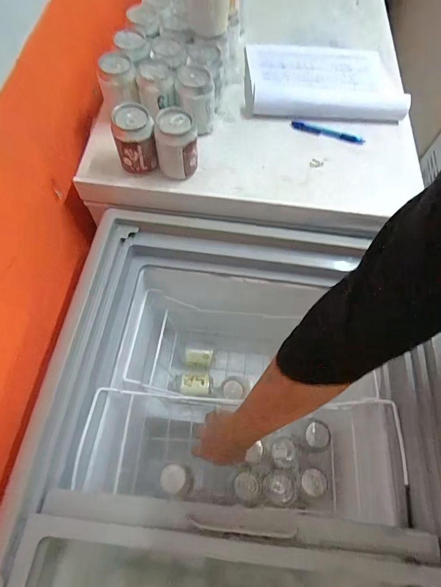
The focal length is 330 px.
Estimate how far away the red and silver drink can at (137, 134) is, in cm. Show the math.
Opposite edges: (129, 102), (137, 175)
Real span ~ 11.6 cm
Apparent span = sqrt((137 - 129)**2 + (175 - 102)**2) = 73 px
Distance = focal length * real span / apparent span = 330 * 11.6 / 73 = 52.4 cm
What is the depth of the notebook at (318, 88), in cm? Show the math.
Opposite edges: (245, 89), (410, 96)
Real span ~ 33.4 cm
Apparent span = sqrt((410 - 245)**2 + (96 - 89)**2) = 165 px
Distance = focal length * real span / apparent span = 330 * 33.4 / 165 = 66.8 cm
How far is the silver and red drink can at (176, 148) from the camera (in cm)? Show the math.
Opposite edges: (172, 107), (180, 180)
Real span ~ 11.8 cm
Apparent span = sqrt((180 - 172)**2 + (180 - 107)**2) = 73 px
Distance = focal length * real span / apparent span = 330 * 11.8 / 73 = 53.3 cm
